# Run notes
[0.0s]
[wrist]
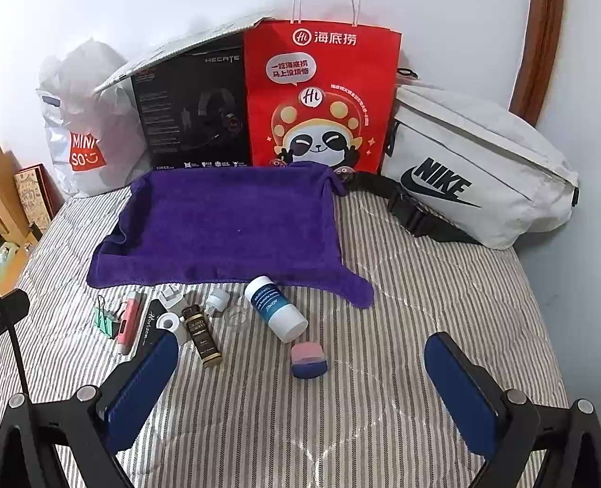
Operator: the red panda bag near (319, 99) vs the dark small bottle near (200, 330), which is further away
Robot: The red panda bag
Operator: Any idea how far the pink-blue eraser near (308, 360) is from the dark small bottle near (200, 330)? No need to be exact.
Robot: 0.13 meters
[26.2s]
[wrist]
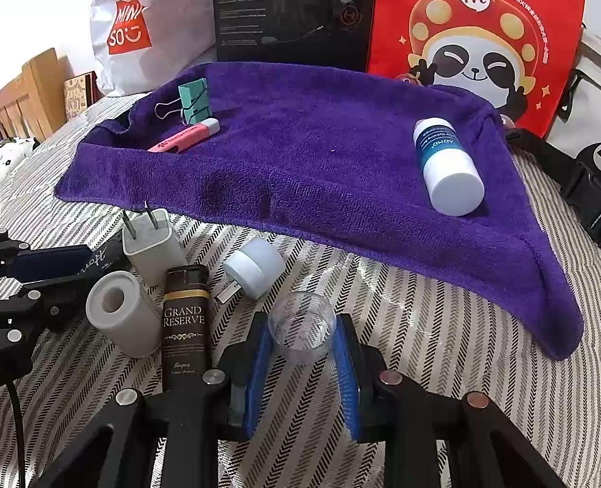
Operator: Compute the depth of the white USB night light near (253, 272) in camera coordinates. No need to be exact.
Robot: 0.12 meters
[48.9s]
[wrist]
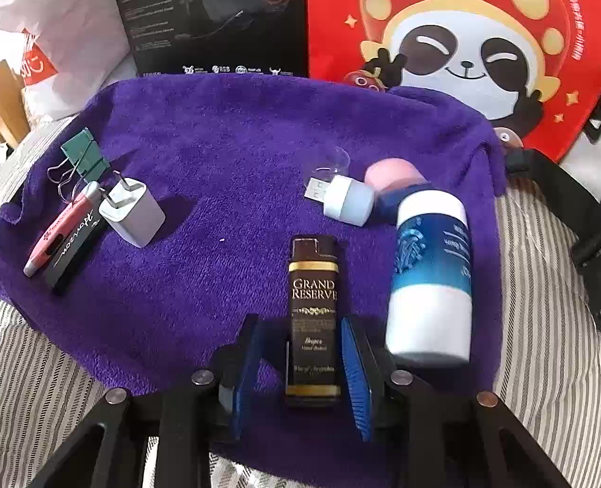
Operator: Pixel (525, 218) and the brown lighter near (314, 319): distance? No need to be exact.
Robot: 0.17 meters
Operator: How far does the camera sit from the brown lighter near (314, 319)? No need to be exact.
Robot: 0.12 meters
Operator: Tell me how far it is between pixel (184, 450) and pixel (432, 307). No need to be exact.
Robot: 0.09 meters
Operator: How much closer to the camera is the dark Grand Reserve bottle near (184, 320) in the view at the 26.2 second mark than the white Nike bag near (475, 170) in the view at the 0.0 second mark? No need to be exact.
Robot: 0.24 meters
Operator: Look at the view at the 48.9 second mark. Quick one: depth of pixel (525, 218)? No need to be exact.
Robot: 0.16 meters
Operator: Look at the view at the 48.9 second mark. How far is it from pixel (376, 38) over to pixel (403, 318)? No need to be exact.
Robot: 0.18 meters
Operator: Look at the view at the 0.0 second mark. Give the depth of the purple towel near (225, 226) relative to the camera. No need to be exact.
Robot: 0.42 meters
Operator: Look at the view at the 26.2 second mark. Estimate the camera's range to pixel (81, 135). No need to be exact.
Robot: 0.28 meters
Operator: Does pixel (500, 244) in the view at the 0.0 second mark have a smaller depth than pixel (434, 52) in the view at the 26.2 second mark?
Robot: No
